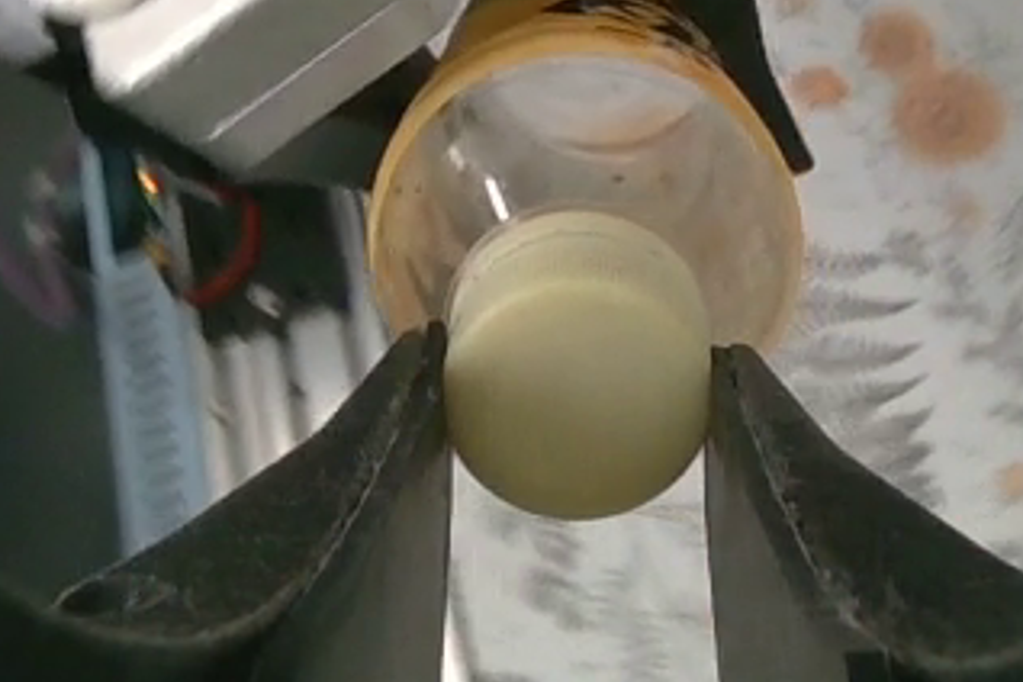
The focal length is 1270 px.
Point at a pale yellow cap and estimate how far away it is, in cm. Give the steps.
Location: (577, 352)
Edge pixels: (448, 365), (709, 365)
Size in the image = 709 - 448 = 261 px
True size: about 2.8 cm
Distance = focal length * true size / size in the image = 1270 * 2.8 / 261 = 13.6 cm
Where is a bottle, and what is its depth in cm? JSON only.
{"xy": [564, 107], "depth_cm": 17.0}
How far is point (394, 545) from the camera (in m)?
0.085
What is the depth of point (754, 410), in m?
0.119
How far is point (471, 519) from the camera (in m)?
0.090
